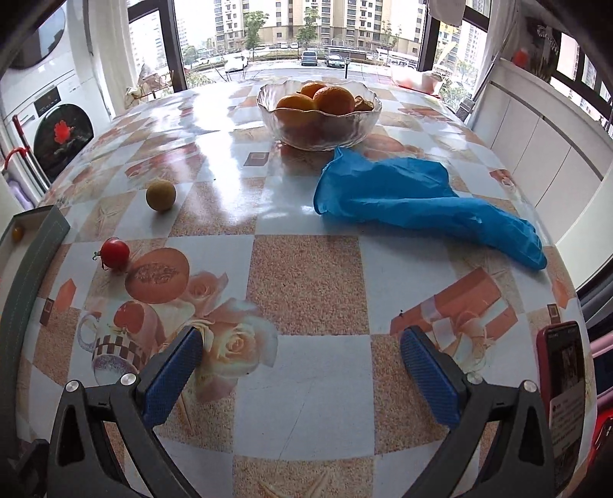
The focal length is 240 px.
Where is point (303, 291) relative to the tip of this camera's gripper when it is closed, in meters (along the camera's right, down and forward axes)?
(0.001, -0.021, -0.003)

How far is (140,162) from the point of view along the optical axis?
215 millimetres

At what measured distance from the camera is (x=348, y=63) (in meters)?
2.942

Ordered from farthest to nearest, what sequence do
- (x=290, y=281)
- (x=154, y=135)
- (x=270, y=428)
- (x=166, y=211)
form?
(x=154, y=135) → (x=166, y=211) → (x=290, y=281) → (x=270, y=428)

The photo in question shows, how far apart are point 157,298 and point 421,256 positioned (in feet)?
0.549

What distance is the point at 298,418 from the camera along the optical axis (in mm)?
90

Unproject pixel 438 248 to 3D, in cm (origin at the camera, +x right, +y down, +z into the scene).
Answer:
(9.5, -1.0, 14.2)

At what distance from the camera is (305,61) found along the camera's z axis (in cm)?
313.0

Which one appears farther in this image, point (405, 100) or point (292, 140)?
point (405, 100)

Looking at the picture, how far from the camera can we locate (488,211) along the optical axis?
0.130m

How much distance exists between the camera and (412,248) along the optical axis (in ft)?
0.466

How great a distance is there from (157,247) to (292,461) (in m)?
0.154

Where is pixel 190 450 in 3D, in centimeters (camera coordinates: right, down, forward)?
(-5.3, 9.1, 7.7)

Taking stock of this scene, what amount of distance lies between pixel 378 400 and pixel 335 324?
45 millimetres

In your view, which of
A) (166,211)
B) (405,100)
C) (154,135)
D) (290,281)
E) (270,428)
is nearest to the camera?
(270,428)

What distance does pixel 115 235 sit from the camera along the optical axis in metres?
0.152

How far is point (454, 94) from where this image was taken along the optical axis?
1184 millimetres

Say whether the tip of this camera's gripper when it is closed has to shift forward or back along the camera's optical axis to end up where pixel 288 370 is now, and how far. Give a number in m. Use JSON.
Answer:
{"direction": "back", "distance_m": 0.026}

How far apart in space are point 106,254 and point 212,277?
8.4cm

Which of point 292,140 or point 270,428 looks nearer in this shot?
point 270,428

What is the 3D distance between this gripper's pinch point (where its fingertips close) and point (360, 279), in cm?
4.2

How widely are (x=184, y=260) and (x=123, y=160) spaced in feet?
0.741

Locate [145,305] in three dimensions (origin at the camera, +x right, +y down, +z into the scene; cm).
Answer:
(-9.4, 2.6, 12.0)

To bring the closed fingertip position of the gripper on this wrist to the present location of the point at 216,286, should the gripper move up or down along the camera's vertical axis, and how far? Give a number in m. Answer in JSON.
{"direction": "up", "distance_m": 0.023}

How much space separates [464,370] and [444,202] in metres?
0.107

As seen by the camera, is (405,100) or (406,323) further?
(405,100)

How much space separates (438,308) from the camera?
11.9 cm
